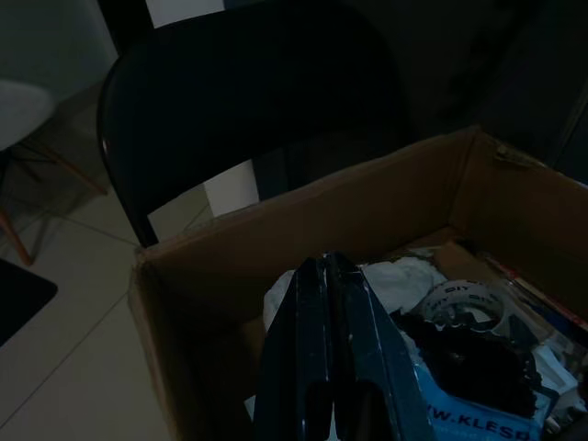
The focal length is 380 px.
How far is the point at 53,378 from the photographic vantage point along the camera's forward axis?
3.003ft

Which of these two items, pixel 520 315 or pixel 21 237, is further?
pixel 21 237

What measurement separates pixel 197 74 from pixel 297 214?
0.700 ft

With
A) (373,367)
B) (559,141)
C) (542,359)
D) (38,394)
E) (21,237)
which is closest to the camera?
(373,367)

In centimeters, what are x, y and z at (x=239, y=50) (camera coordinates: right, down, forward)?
(-7.5, -21.4, 47.5)

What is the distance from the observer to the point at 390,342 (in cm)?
7.1

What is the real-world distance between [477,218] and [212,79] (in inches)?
16.28

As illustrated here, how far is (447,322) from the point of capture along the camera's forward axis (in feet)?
1.243

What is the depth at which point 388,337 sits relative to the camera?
0.072 m

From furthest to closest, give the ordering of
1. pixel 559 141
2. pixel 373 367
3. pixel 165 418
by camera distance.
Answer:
1. pixel 559 141
2. pixel 165 418
3. pixel 373 367

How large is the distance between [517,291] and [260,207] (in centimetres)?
36.7

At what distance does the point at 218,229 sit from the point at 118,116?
182mm

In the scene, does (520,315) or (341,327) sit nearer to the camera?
(341,327)

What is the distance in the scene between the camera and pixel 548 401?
29.8cm

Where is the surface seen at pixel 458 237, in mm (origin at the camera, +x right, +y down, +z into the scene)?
(247, 28, 577)

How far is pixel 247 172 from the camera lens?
752mm

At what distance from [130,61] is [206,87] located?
8.8 cm

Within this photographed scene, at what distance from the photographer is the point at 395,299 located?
1.265ft

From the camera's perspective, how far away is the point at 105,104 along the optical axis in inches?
16.73

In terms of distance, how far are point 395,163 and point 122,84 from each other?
33.2 centimetres

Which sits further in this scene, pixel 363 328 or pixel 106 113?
pixel 106 113

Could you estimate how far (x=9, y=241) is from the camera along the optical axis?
127.7 centimetres

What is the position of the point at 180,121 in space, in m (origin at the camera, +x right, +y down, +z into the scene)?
(-0.144, -0.119, 0.458)
